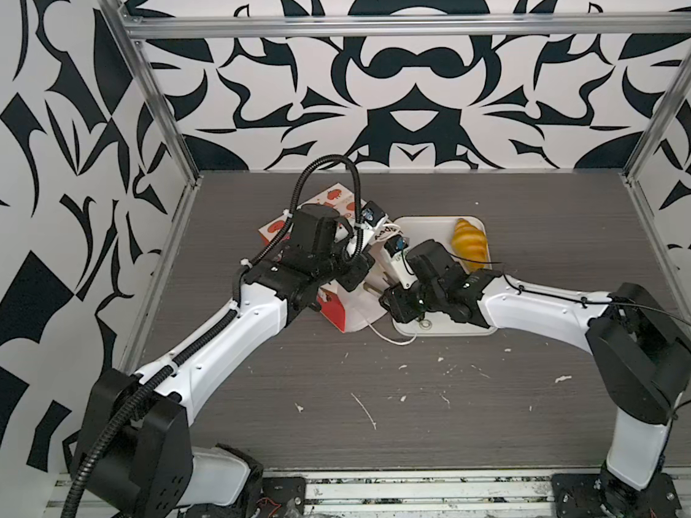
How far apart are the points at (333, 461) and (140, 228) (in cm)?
63.6
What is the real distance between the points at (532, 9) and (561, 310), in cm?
66.9
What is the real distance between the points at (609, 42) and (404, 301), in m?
0.71
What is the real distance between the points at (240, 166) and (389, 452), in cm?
82.9
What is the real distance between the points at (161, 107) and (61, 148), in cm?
33.0
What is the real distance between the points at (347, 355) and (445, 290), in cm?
30.6
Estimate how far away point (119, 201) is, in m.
0.97
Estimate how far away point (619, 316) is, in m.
0.54
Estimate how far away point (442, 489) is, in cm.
76.8
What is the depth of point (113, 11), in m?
0.92
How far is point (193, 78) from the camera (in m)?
1.06
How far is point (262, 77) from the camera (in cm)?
106.4
